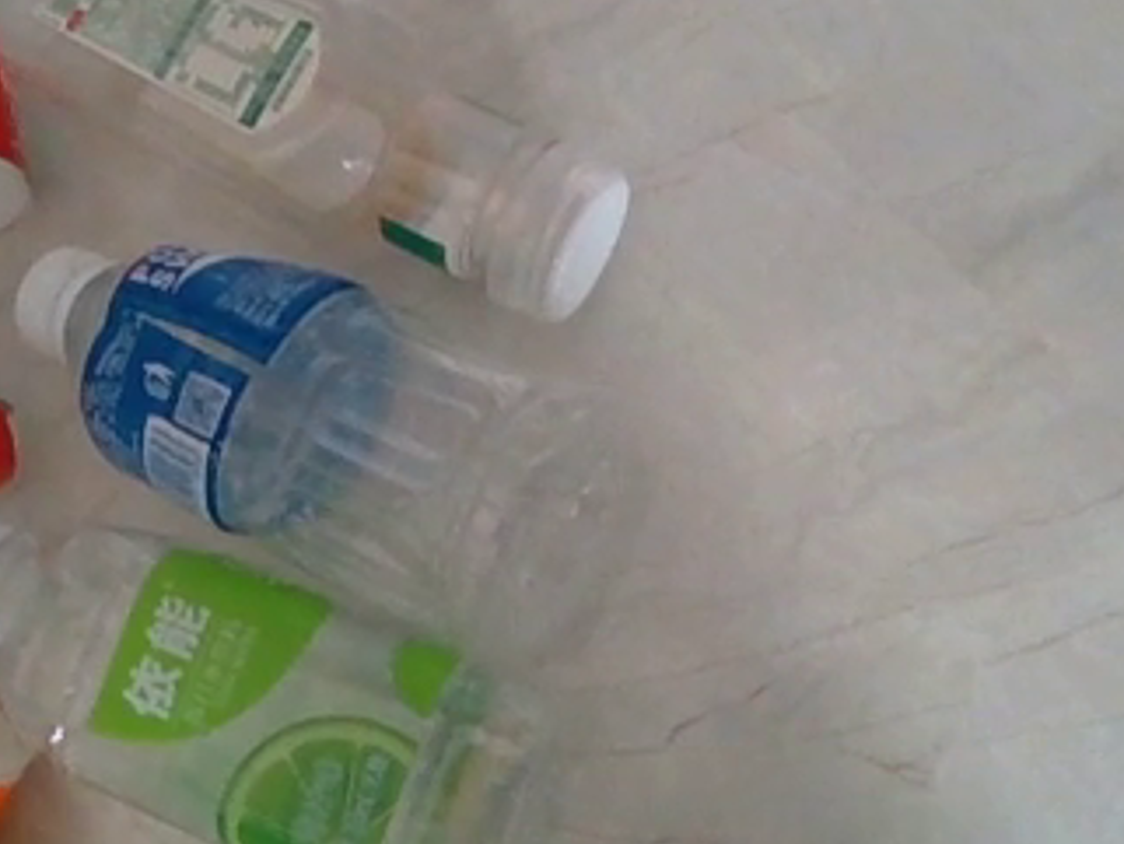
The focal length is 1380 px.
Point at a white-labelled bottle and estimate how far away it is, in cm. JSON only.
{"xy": [323, 740], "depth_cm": 28.4}
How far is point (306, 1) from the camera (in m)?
0.328
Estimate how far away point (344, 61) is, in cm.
32.4
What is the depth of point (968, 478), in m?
0.322
